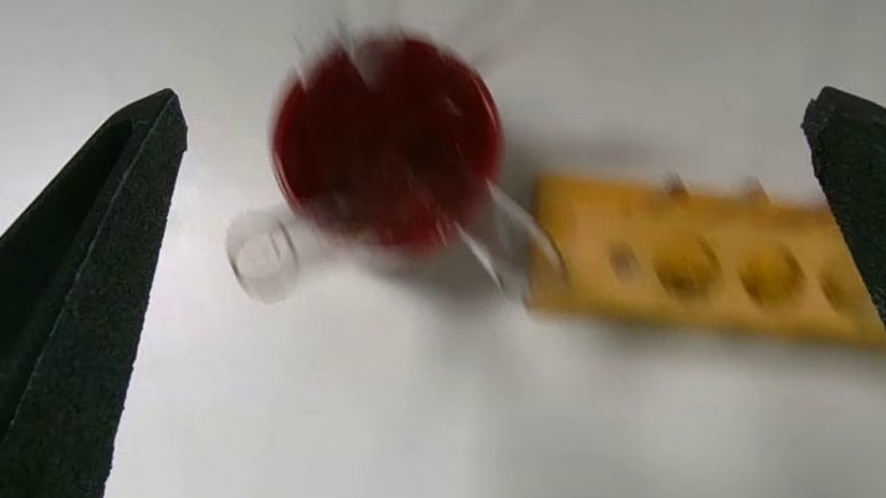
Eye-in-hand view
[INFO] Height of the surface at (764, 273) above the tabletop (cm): 8
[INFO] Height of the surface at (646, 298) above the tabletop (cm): 9
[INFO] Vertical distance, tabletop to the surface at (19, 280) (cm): 28
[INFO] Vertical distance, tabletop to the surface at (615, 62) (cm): 0
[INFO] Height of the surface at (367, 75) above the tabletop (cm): 8
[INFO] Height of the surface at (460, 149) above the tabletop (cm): 7
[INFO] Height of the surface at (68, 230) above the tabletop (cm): 28
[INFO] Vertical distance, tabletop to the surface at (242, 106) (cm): 0
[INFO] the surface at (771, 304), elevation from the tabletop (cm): 9
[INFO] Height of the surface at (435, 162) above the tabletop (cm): 6
